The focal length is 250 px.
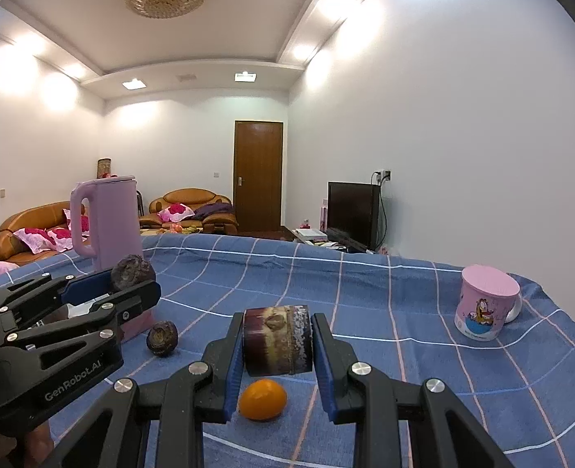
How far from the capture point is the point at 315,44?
2591mm

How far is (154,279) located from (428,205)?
143.5 cm

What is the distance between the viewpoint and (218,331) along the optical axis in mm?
296

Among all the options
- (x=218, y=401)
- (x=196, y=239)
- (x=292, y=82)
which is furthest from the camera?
(x=292, y=82)

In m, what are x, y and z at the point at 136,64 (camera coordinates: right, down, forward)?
(-2.246, -2.669, 2.684)

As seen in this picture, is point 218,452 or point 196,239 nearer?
point 218,452

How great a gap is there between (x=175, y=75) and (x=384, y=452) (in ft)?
14.98

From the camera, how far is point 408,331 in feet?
0.99

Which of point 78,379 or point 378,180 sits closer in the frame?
point 78,379

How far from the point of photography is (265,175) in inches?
177.47

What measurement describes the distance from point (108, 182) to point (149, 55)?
11.963 feet

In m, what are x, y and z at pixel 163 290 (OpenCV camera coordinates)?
(-0.220, 0.097, 0.399)

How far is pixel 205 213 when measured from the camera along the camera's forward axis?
3531 mm

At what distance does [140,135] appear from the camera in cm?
376.4

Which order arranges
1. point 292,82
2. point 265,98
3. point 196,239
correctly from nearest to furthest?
point 196,239 < point 292,82 < point 265,98

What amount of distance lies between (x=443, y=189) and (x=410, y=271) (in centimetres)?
100.0

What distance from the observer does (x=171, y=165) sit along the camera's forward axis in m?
4.01

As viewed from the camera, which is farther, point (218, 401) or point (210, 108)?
point (210, 108)

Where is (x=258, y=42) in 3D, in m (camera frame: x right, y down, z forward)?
(-0.348, -2.619, 2.673)

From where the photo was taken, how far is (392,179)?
62.96 inches

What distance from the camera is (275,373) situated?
9.9cm

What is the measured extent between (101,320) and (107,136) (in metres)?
5.13

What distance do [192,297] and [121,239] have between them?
10.01 inches
